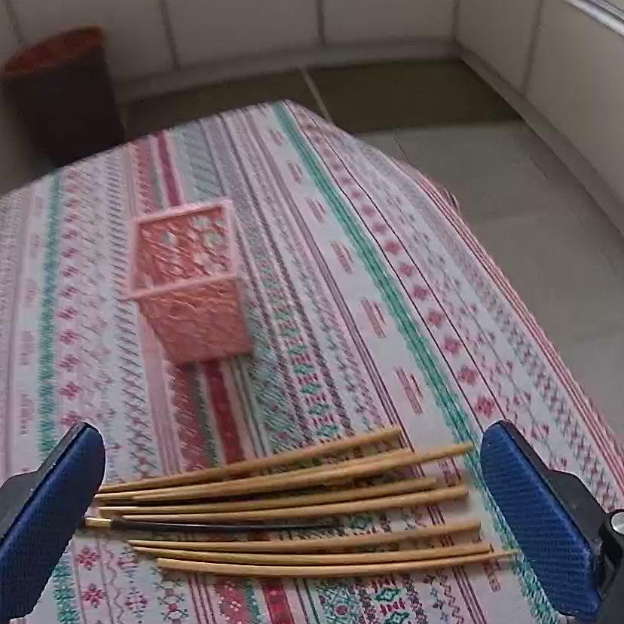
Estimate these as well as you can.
Considering only the image's vertical axis, the way the dark bin near x=59, y=83 lies from the small pink lattice holder near x=184, y=284 is up.
With the small pink lattice holder near x=184, y=284 as the reference, the dark bin near x=59, y=83 lies to the left in the picture.
Compared with the small pink lattice holder near x=184, y=284, the dark bin near x=59, y=83 is, in distance from the camera, farther.
